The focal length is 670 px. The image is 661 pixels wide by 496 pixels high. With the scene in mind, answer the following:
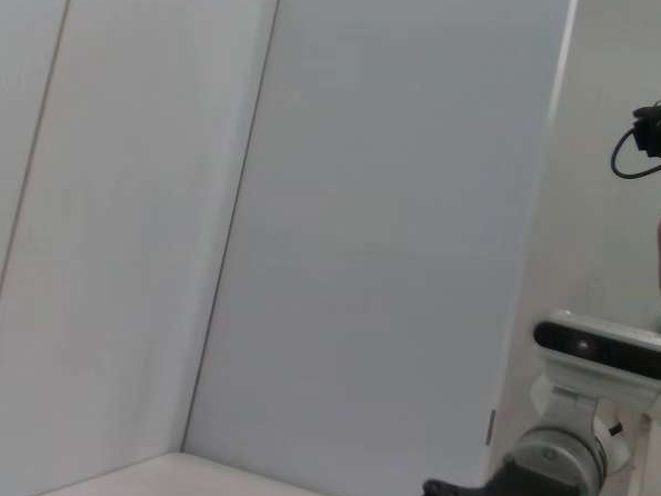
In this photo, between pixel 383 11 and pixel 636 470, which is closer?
pixel 383 11

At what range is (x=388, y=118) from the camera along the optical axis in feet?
2.883

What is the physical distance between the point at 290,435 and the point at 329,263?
22.9 cm

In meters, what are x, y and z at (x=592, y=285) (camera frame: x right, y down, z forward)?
(0.601, 0.086, 1.565)

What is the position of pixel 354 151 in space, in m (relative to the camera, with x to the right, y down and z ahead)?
(0.032, -0.126, 0.887)

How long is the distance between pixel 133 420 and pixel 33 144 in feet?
1.218

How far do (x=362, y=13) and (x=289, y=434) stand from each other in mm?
561

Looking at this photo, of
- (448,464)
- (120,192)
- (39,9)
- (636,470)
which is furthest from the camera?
(636,470)

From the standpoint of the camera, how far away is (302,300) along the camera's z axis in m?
0.889

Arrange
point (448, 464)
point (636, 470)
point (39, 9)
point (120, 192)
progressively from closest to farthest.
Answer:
point (39, 9)
point (120, 192)
point (448, 464)
point (636, 470)

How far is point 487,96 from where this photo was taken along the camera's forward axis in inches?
33.45

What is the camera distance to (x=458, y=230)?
844 mm

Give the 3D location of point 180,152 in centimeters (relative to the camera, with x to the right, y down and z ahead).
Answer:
(-17.2, -10.9, 77.6)

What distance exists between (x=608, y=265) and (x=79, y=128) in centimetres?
130.1

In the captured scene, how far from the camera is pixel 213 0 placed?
78.5 centimetres

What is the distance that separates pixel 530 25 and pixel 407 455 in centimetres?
55.3

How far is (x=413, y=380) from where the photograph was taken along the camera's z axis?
0.842m

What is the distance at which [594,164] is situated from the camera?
160.0 cm

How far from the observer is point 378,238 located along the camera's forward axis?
86.8 cm

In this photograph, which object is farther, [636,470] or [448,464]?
[636,470]

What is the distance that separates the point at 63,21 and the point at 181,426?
1.810 ft

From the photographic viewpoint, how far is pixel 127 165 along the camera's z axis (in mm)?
686
